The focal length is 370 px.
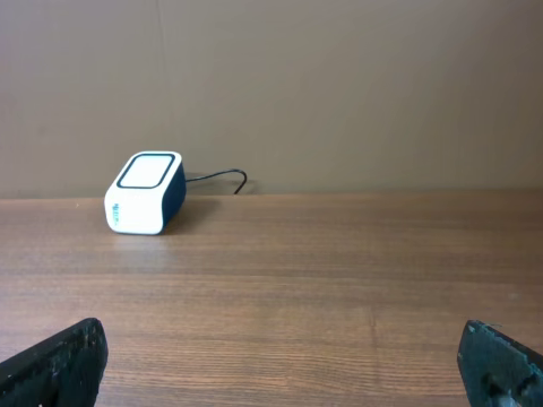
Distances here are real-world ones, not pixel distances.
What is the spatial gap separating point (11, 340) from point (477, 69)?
26.83 inches

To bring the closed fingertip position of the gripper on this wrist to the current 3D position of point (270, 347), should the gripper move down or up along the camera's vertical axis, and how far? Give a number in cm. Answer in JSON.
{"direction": "down", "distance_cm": 9.6}

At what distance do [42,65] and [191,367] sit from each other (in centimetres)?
55.4

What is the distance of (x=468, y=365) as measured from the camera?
8.9cm

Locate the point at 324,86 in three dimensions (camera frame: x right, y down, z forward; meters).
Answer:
(0.083, -0.184, 0.574)

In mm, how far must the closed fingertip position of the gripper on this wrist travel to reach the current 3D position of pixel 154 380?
263

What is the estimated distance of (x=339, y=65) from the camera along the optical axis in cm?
55.9

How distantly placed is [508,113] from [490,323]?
380 millimetres

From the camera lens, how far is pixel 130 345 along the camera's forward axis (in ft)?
1.14

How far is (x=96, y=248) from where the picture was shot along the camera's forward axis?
20.12 inches

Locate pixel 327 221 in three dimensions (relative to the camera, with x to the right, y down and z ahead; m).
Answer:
(0.083, 0.026, 0.540)

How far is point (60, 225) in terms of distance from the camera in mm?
584

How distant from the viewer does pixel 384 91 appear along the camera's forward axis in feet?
1.86

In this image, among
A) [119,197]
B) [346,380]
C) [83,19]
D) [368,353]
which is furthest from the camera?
[83,19]

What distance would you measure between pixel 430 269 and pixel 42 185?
68.1cm

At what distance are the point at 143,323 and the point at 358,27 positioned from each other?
487mm

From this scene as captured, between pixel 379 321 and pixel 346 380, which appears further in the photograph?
pixel 379 321

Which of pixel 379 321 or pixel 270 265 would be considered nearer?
pixel 379 321

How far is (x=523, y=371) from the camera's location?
0.07 m

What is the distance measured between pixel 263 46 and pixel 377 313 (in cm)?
41.8

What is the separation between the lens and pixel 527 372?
0.07 meters

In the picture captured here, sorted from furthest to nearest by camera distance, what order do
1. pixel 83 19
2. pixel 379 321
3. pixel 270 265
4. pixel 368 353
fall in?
pixel 83 19, pixel 270 265, pixel 379 321, pixel 368 353

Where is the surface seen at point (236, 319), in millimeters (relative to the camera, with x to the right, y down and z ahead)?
(-34, 116, 368)

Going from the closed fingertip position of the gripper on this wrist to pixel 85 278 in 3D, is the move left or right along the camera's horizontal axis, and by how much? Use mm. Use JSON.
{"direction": "left", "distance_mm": 227}

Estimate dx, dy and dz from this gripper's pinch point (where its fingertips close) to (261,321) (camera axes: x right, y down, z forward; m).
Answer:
(-0.012, 0.082, 0.269)

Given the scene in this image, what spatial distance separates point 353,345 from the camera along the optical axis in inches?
12.88

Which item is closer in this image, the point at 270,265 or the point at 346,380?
the point at 346,380
